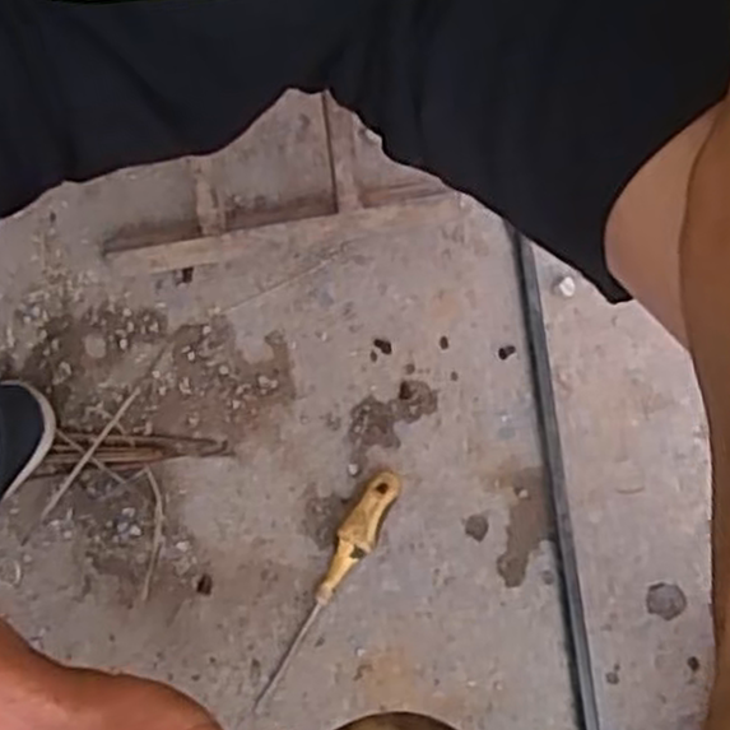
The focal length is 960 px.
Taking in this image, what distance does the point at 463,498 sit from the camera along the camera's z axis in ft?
2.592

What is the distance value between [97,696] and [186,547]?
1.656 ft

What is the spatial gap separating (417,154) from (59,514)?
0.445 metres

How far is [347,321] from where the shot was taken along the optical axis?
2.666ft

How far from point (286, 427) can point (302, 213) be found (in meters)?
0.187

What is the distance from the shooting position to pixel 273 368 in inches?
31.49

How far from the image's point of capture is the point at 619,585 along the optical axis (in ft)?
2.587

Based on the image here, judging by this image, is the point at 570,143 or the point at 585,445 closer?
the point at 570,143

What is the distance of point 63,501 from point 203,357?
0.163 m

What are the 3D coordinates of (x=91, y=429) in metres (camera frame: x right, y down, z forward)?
(-0.224, 0.053, 0.773)

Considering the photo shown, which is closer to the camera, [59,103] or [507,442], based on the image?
[59,103]

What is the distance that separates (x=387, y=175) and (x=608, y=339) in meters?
0.235

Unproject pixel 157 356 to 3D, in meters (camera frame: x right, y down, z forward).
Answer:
(-0.174, -0.007, 0.794)

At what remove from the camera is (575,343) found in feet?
2.703

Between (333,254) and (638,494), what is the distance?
12.79 inches

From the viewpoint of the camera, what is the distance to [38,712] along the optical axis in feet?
0.845

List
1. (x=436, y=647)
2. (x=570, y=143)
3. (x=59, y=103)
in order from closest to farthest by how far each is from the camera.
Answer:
(x=570, y=143) < (x=59, y=103) < (x=436, y=647)

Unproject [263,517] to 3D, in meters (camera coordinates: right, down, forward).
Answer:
(-0.083, 0.124, 0.773)

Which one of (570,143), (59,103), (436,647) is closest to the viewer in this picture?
(570,143)

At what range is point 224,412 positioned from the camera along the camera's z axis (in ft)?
2.581

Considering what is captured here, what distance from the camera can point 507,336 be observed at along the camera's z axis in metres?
0.820

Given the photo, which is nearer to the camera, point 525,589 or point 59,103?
point 59,103

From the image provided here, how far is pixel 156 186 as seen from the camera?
82.2 cm
